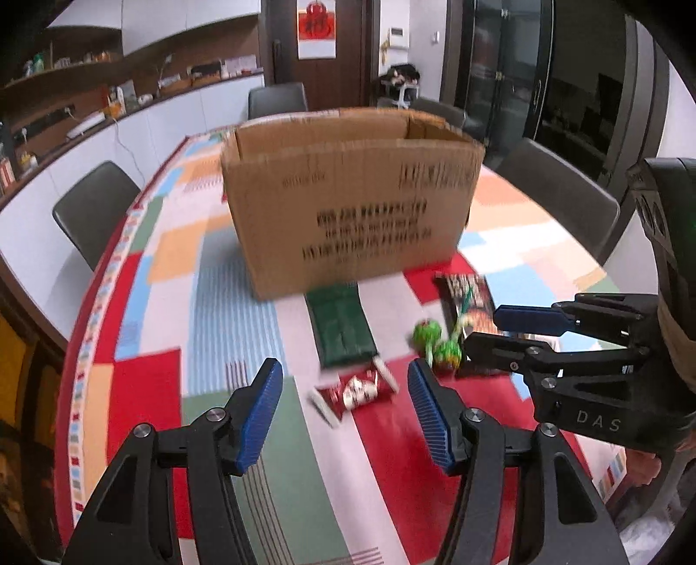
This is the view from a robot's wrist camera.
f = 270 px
Not the pixel distance, the real one: how far is the point at (x=324, y=86) from the point at (x=336, y=406)? Answer in inches. Say it as you would aloud. -> ninety-nine inches
How far away does the point at (x=167, y=194) sit from the point where this was shot? Answer in inches. Say it as you would aloud. -> eighteen inches
distance camera the point at (x=510, y=280)
Answer in inches. Say it as you would aloud. -> eleven inches
Which is the more faraway one, the point at (x=375, y=139) or the point at (x=336, y=406)? -> the point at (x=375, y=139)
Of the point at (x=476, y=147) and the point at (x=324, y=86), which one is farther from the camera? -> the point at (x=324, y=86)
Judging from the image, how far is the point at (x=530, y=224) from the point at (x=375, y=139)? Answer in inches. Say it as you would aloud. -> twelve inches
Could you estimate how far the point at (x=530, y=224) is from the camera? Answer in inches. Say it as you would aloud. -> fifteen inches
What is the direct line distance between the point at (x=510, y=280) and the point at (x=476, y=147)? Answer in inches. Say it as you would aloud. -> seven inches
